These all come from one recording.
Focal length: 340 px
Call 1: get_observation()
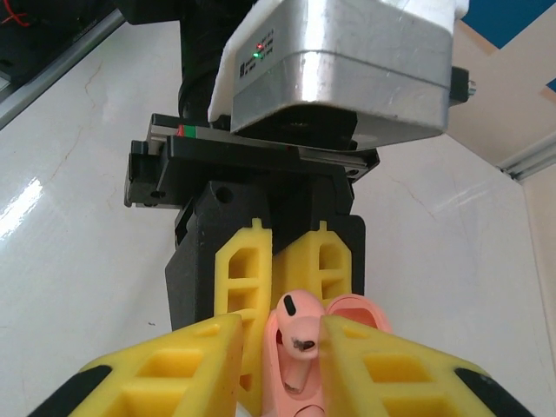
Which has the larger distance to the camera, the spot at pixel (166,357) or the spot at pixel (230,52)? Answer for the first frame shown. the spot at pixel (230,52)
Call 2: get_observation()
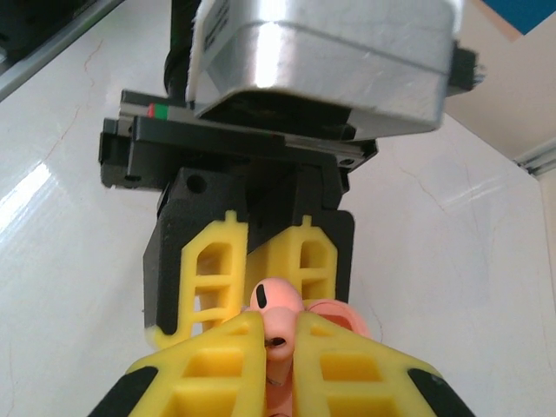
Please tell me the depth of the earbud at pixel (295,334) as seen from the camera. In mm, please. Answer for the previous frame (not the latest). 97 mm
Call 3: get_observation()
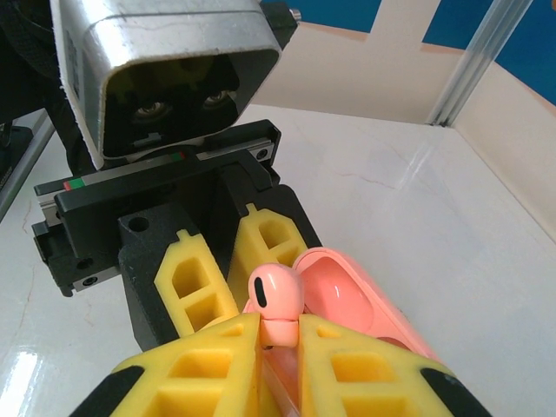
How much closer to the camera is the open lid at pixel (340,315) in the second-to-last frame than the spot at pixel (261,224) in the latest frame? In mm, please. 24 mm
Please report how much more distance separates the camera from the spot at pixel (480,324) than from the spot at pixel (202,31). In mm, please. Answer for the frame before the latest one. 341 mm
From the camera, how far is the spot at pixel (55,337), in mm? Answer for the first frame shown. 244 mm
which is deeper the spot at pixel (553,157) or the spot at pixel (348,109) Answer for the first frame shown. the spot at pixel (553,157)
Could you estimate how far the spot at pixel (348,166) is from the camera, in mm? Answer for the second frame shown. 131 mm
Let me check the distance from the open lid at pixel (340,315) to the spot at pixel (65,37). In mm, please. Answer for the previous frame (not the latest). 382 mm
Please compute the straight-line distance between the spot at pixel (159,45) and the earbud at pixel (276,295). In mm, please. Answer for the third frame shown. 61 mm
